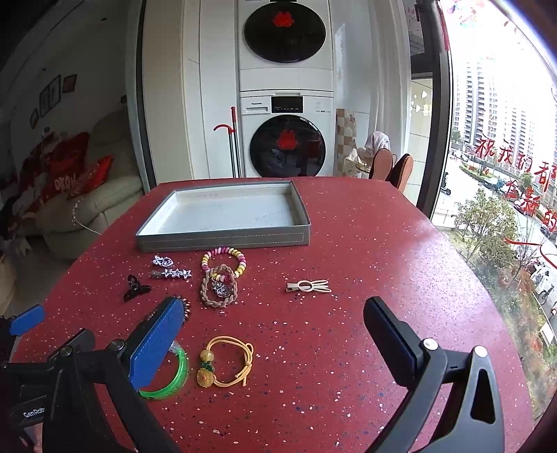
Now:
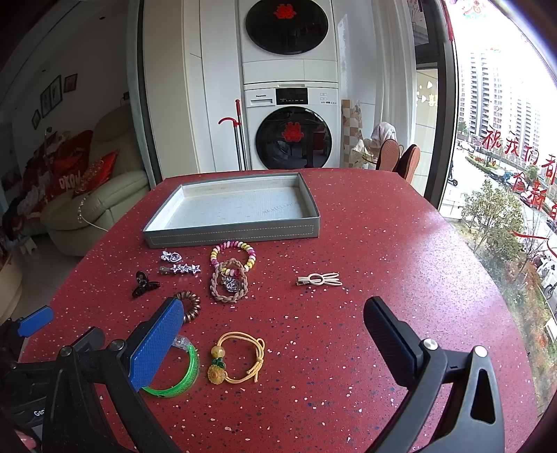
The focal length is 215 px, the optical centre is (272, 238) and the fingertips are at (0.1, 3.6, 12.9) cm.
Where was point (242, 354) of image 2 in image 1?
[231, 359]
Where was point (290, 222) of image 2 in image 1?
[280, 229]
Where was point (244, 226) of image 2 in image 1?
[235, 232]
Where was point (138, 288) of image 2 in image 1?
[129, 291]
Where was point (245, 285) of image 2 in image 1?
[235, 290]
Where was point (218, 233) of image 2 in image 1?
[209, 239]
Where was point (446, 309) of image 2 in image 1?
[436, 316]
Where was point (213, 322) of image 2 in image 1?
[203, 327]
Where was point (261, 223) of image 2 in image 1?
[252, 230]
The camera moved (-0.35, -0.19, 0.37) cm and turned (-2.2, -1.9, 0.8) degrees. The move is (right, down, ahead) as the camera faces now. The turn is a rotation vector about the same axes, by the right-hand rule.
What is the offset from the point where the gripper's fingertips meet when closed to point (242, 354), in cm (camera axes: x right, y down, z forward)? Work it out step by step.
In image 1: (231, 359)
Lens distortion: too large to triangulate
Estimated depth ≈ 18.5 cm
Right of the camera ≈ -3.0 cm
Down from the camera ≈ 11.3 cm
From the fingertips = (right, down, depth) - fingertips = (-3.0, 11.3, 18.5) - (0.1, 3.6, 12.9) = (-3.1, 7.7, 5.6) cm
If I closed now, would that point be between the fingertips? no
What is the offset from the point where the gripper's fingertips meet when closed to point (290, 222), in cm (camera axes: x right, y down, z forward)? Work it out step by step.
In image 1: (280, 229)
Lens distortion: small
With the camera's turn undone = (280, 229) rotated by (2.2, 1.9, -0.8) degrees = (287, 221)
Shift in x = 287 - 290 = -3 px, too small to triangulate
Estimated depth ≈ 31.0 cm
Right of the camera = (x - centre x) × depth / focal length = (290 - 272) × 31.0 / 215 = 2.6 cm
Down from the camera = (y - centre y) × depth / focal length = (222 - 238) × 31.0 / 215 = -2.3 cm
From the fingertips = (right, down, depth) - fingertips = (2.6, -2.3, 31.0) - (0.1, 3.6, 12.9) = (2.5, -5.9, 18.1) cm
If I closed now, would that point be between the fingertips? no
